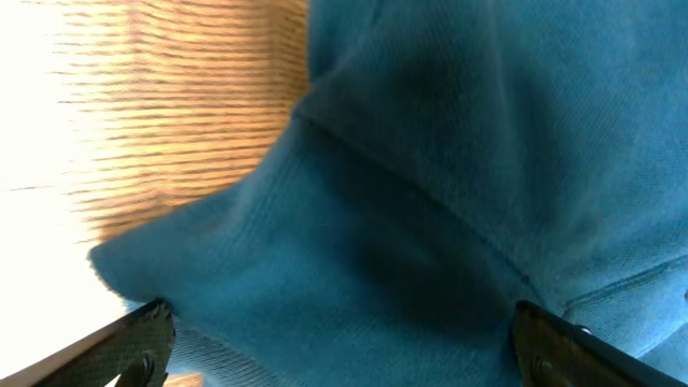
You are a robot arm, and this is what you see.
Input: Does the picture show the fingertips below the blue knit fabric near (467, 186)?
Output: Yes
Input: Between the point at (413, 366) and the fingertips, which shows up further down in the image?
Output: The point at (413, 366)
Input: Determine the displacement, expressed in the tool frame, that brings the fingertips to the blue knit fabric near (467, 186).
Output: Right 1.3 inches / up 1.3 inches / forward 0.6 inches
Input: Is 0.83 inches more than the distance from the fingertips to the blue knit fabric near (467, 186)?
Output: No
